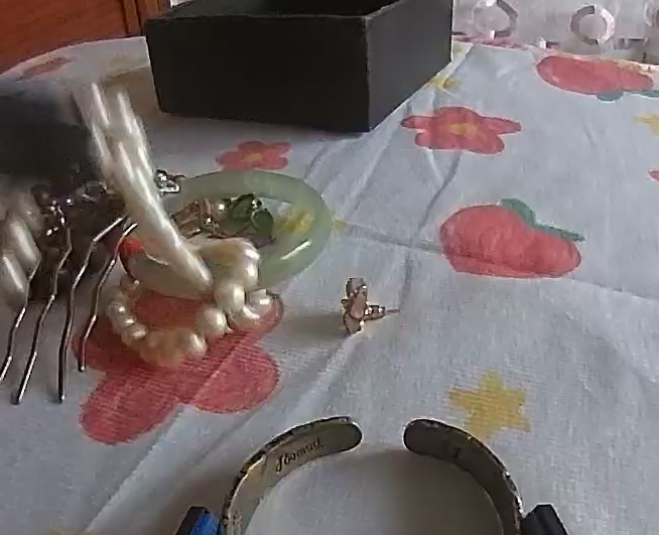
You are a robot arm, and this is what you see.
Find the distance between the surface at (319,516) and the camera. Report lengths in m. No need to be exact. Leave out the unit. 0.13
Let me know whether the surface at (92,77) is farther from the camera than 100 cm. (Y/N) N.
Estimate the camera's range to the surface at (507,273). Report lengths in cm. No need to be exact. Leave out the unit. 19
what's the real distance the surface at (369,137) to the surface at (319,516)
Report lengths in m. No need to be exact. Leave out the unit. 0.20
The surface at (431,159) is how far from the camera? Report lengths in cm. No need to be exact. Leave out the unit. 26
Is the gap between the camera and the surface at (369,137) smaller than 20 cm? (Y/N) N.
